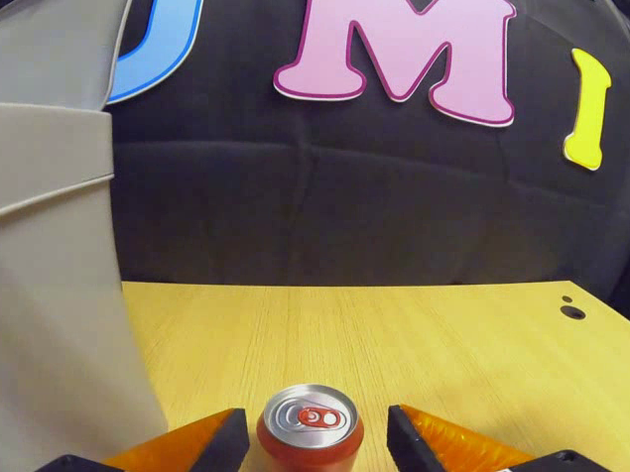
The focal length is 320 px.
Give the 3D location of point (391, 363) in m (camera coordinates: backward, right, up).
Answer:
(-0.350, 0.094, -0.175)

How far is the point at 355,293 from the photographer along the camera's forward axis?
509 millimetres

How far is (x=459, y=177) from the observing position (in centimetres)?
44.2

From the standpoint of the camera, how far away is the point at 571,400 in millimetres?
250

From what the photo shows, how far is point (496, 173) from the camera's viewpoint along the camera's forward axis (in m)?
0.444

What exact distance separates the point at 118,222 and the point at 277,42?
36.3 cm

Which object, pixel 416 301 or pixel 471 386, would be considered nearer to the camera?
pixel 471 386

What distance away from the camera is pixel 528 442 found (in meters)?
0.204

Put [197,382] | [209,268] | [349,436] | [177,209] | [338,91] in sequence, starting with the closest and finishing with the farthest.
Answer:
[349,436] < [197,382] < [338,91] < [177,209] < [209,268]

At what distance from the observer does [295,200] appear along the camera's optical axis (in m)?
0.436

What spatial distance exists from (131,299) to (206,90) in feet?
1.233

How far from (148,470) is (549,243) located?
0.711 m

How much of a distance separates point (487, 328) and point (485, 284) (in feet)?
0.529

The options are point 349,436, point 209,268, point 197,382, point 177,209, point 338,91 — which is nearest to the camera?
point 349,436

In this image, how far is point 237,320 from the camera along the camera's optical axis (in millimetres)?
421

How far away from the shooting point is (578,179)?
0.462 m

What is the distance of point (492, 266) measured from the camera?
531 mm

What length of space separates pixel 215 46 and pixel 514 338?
24.60 inches

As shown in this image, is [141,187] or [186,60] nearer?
[186,60]

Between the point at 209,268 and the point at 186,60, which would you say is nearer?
the point at 186,60

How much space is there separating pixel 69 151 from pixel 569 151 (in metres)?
0.684

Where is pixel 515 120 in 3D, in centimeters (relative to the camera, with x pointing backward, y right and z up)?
(-40.1, 31.3, 21.9)

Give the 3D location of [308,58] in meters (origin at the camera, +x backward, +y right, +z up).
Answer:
(-0.346, -0.010, 0.259)
